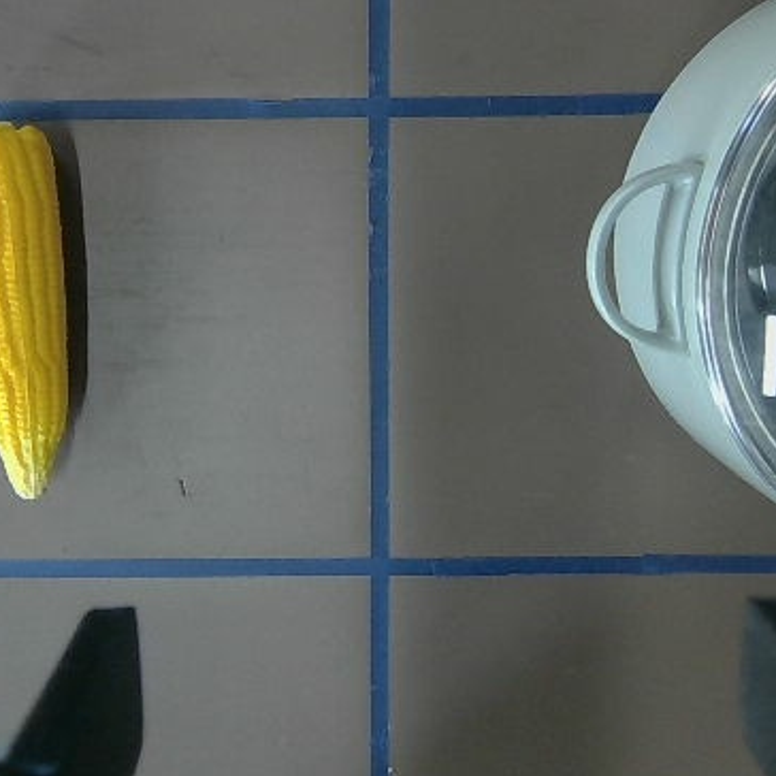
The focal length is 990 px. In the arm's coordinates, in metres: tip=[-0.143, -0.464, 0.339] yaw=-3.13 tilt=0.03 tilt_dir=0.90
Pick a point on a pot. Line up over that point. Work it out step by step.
Pot: pixel (653, 237)
Going straight down, the gripper lands at: (395, 296)
Gap right in the picture ≈ 0.103 m
Gap up in the picture ≈ 0.038 m
Picture right, in the arm's axes = (cos(yaw), sin(yaw)) = (cos(-3.13), sin(-3.13)) = (-1.000, -0.012)
Picture up, in the arm's axes = (-sin(yaw), cos(yaw)) = (0.012, -1.000)
Move = gap right · picture right + gap up · picture up = 0.103 · (-1.000, -0.012) + 0.038 · (0.012, -1.000) = (-0.103, -0.039) m
New position = tip + move = (-0.143, -0.464) + (-0.103, -0.039) = (-0.246, -0.503) m
Length of the move = √((-0.103)² + (-0.039)²) = 0.110 m
Lined up already (within 0.02 m)? 0.110 ≥ 0.02, so no
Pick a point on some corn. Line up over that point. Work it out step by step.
Corn: pixel (11, 303)
Going straight down, the gripper lands at: (395, 296)
Gap right in the picture ≈ -0.178 m
Gap up in the picture ≈ 0.005 m
Picture right, in the arm's axes = (cos(yaw), sin(yaw)) = (cos(-3.13), sin(-3.13)) = (-1.000, -0.012)
Picture up, in the arm's axes = (-sin(yaw), cos(yaw)) = (0.012, -1.000)
Move = gap right · picture right + gap up · picture up = -0.178 · (-1.000, -0.012) + 0.005 · (0.012, -1.000) = (0.178, -0.003) m
New position = tip + move = (-0.143, -0.464) + (0.178, -0.003) = (0.035, -0.467) m
Length of the move = √(0.178² + (-0.003)²) = 0.178 m
Lined up already (within 0.02 m)? 0.178 ≥ 0.02, so no
